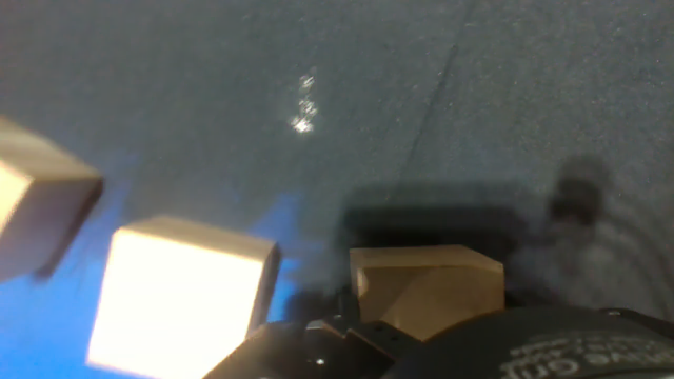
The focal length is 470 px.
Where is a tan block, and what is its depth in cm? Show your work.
Pixel: (427, 287)
Endpoints: (358, 295), (503, 290)
Apparent size = √((503 − 358)² + (295 − 290)²) = 145 px
Real size ≈ 5.5 cm
Distance = focal length × real size ÷ apparent size = 470 × 5.5 ÷ 145 = 17.8 cm
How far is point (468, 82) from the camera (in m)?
0.251
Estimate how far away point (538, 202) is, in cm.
25.8
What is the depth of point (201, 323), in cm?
19.9
